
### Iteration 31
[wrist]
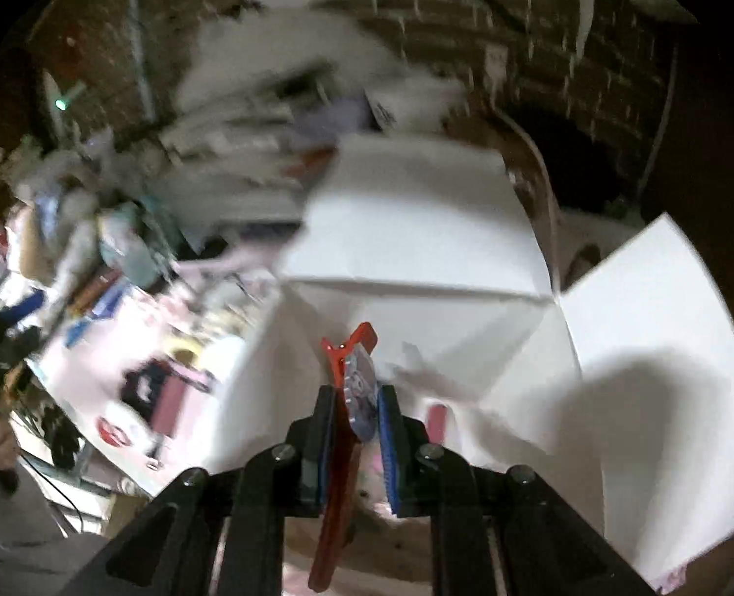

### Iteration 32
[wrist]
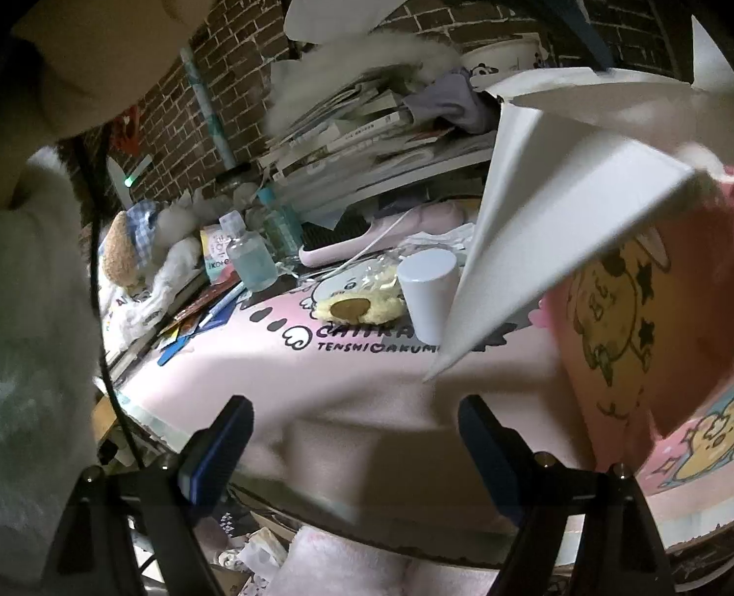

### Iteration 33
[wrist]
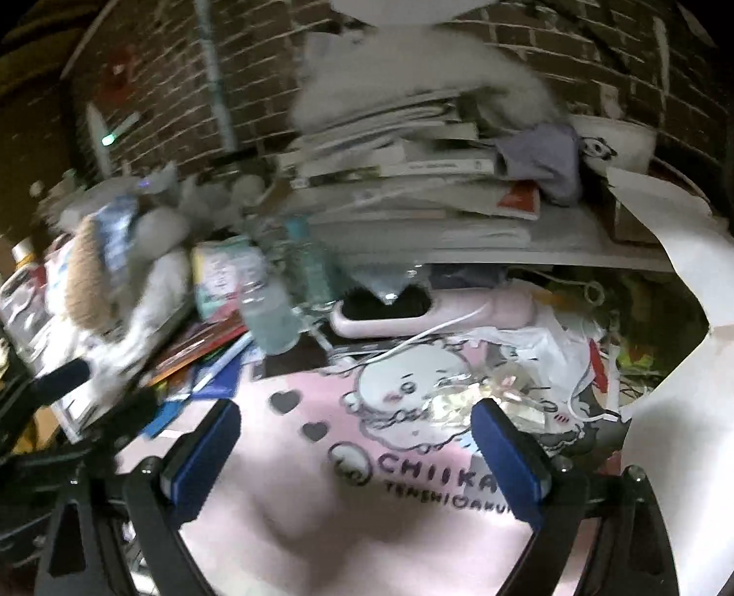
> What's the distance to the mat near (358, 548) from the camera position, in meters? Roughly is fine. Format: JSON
{"answer_m": 0.14}
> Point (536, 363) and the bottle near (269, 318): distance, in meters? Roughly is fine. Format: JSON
{"answer_m": 0.24}
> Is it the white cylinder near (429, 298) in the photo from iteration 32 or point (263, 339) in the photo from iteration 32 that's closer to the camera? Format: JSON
{"answer": "white cylinder near (429, 298) in the photo from iteration 32"}
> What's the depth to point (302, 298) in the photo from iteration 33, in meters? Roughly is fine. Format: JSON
{"answer_m": 0.32}
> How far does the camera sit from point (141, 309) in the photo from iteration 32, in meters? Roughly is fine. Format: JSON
{"answer_m": 0.32}
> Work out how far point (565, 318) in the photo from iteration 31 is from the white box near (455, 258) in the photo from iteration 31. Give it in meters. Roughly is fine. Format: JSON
{"answer_m": 0.06}
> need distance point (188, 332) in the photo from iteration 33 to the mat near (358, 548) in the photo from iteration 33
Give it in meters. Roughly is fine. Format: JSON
{"answer_m": 0.30}
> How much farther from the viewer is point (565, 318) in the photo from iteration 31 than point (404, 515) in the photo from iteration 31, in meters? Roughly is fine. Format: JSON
{"answer_m": 0.06}
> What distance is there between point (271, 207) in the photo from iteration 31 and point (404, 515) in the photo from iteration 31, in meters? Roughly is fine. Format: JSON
{"answer_m": 0.32}
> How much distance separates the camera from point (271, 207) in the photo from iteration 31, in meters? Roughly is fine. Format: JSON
{"answer_m": 0.32}
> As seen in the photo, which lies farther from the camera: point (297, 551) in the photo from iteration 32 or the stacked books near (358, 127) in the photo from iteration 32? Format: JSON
{"answer": "stacked books near (358, 127) in the photo from iteration 32"}
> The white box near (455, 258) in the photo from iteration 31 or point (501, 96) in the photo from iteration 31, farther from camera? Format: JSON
{"answer": "point (501, 96) in the photo from iteration 31"}
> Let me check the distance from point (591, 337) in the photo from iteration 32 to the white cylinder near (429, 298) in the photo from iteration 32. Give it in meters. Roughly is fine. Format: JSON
{"answer_m": 0.10}
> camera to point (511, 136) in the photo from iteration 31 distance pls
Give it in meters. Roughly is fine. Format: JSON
{"answer_m": 0.28}
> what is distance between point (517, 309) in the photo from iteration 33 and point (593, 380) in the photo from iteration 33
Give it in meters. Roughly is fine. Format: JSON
{"answer_m": 0.10}
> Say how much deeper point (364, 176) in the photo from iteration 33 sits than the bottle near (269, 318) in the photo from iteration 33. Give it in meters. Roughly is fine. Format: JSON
{"answer_m": 0.07}
